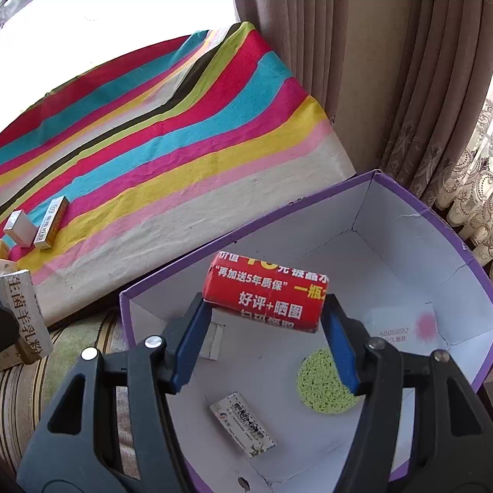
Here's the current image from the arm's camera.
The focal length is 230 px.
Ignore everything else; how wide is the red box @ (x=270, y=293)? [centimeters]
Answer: around 2.5 centimeters
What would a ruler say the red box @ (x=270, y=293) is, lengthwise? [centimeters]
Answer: around 5.2 centimeters
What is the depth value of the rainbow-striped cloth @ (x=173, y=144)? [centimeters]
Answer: around 29.7 centimeters
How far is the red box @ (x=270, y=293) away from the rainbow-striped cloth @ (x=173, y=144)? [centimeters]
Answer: around 28.9 centimeters
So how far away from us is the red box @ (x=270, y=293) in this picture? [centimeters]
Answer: around 9.3 centimeters
